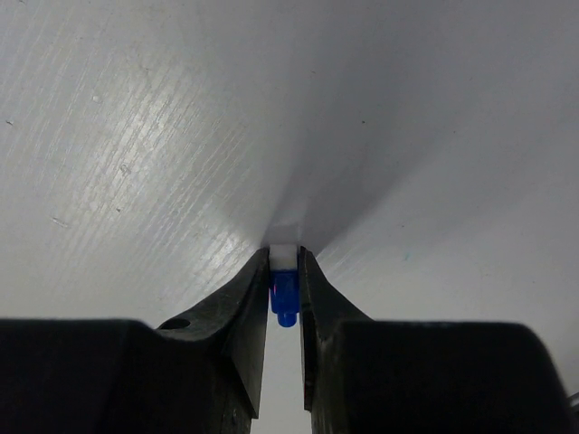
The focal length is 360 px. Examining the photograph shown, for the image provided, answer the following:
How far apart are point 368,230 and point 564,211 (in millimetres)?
82

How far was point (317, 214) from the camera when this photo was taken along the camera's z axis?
14.0 cm

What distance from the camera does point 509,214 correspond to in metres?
0.145

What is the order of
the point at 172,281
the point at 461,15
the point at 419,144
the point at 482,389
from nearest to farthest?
1. the point at 482,389
2. the point at 461,15
3. the point at 419,144
4. the point at 172,281

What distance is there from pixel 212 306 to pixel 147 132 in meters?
0.067

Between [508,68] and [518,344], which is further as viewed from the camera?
[508,68]

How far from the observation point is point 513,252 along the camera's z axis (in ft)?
0.512

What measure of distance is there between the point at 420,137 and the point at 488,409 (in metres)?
0.109

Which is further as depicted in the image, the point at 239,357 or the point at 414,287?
the point at 414,287

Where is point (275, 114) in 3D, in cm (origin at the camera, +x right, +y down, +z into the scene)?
(-0.7, -3.4, 11.8)

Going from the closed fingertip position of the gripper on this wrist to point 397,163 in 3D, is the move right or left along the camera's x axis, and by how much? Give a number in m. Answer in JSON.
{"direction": "right", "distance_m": 0.042}

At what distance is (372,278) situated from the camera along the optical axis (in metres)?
0.160

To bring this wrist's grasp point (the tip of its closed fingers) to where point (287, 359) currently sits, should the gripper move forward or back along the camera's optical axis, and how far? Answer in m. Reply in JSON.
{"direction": "forward", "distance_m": 0.038}

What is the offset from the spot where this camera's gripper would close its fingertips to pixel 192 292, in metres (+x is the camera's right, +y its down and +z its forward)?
(-0.041, 0.016, 0.009)

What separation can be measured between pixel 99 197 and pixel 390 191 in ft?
0.358

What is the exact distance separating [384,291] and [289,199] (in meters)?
0.066

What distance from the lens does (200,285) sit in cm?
15.7

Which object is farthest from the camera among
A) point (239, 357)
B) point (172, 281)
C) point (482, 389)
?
point (172, 281)

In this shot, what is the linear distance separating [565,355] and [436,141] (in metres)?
0.165

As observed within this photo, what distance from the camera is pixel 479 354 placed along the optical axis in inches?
1.29

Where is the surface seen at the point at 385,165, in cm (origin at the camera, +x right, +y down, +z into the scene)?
(3.3, -1.8, 13.0)

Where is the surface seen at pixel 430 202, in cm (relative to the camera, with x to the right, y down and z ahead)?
(5.3, -0.5, 14.0)

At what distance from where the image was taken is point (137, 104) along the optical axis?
0.114 meters

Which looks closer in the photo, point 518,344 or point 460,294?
point 518,344

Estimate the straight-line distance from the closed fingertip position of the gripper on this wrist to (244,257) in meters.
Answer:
0.017

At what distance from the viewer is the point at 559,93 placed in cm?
12.0

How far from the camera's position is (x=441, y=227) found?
147mm
